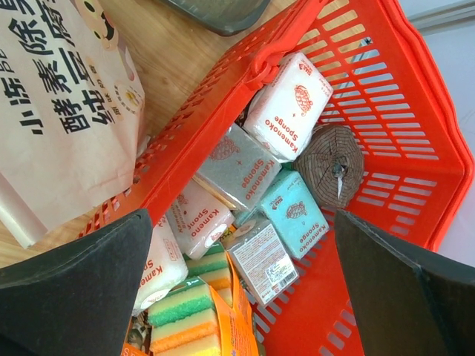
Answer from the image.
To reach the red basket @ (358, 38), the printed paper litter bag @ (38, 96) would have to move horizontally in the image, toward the right.
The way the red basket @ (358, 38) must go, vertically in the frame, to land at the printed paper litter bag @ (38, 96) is down.
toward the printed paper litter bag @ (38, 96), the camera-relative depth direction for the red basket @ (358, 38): closer
